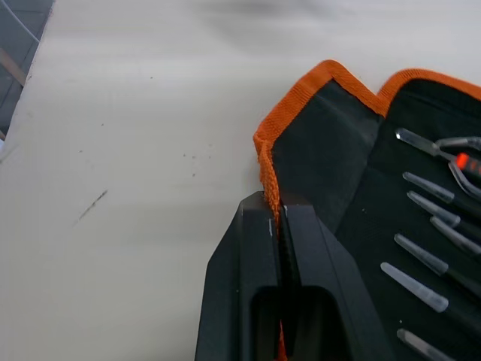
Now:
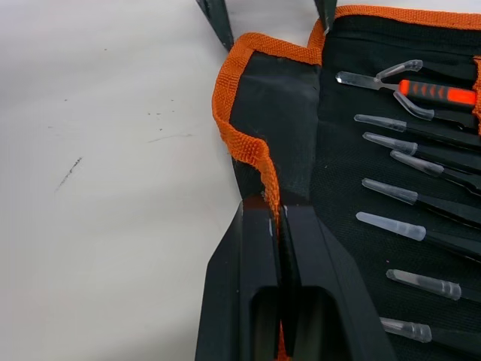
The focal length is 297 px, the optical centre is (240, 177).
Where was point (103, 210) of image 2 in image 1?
[120, 254]
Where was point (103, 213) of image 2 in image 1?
[119, 257]
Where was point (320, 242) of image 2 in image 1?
on the gripper
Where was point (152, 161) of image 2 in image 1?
[180, 208]
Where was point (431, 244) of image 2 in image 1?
moved
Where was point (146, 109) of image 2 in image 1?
[182, 149]
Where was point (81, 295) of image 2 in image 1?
[79, 350]
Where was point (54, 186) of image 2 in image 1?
[74, 216]
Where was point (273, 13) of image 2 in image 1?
hidden
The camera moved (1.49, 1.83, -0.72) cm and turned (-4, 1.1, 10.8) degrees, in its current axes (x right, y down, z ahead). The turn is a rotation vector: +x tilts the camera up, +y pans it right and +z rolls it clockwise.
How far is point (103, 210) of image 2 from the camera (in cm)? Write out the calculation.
In image 1: (120, 254)
Lens distortion: small
Without the rotation = (120, 254) rotated by (4, -1.1, -10.8) degrees = (130, 254)
Disparity in y = 254 - 210 = 44 px
Pixels from centre = 254 - 177 = 77 px
Depth = (focal length × move down - pixels from centre × move ahead) / disparity = (297 × 1.83 - 77 × (-0.72)) / 44 = (543.51 - (-55.44)) / 44 = 598.95 / 44 = 13.6 cm
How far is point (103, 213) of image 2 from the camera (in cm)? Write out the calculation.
In image 1: (119, 257)
Lens distortion: small
Without the rotation = (119, 257) rotated by (4, -1.1, -10.8) degrees = (130, 257)
Disparity in y = 257 - 213 = 44 px
Pixels from centre = 257 - 177 = 80 px
Depth = (focal length × move down - pixels from centre × move ahead) / disparity = (297 × 1.83 - 80 × (-0.72)) / 44 = (543.51 - (-57.6)) / 44 = 601.11 / 44 = 13.7 cm
